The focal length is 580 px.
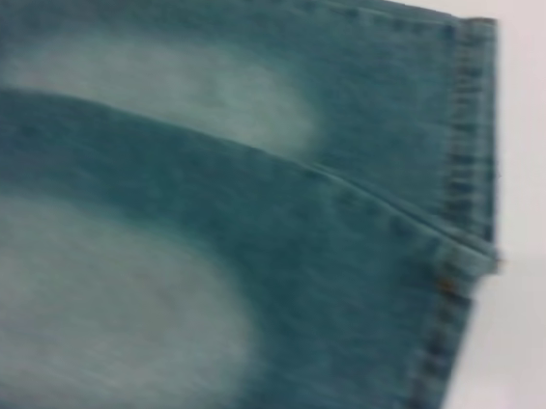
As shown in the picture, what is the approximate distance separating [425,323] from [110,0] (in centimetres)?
25.5

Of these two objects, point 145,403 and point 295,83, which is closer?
point 145,403

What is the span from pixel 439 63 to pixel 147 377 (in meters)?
0.226

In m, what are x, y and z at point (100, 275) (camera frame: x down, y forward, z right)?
(0.032, 0.266, -0.078)

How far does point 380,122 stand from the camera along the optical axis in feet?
1.015

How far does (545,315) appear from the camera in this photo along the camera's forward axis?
0.265 meters

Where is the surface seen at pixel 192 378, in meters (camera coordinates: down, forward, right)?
(0.073, 0.246, -0.034)

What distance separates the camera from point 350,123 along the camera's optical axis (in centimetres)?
30.9

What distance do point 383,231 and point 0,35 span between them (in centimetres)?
24.1

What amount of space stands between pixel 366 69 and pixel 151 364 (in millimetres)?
193

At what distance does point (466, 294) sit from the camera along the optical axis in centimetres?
26.1

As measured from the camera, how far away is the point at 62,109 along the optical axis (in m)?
0.285

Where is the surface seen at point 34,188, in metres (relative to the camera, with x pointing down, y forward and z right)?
(-0.008, 0.279, -0.113)

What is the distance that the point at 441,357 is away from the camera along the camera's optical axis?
0.822ft

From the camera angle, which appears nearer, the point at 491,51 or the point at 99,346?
the point at 99,346

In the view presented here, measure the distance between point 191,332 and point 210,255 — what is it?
36 mm

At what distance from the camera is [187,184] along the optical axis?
0.275m

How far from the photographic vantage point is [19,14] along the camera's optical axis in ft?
1.120

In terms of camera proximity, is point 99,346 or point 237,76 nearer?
point 99,346

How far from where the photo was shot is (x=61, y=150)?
281 mm

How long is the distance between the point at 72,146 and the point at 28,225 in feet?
0.139
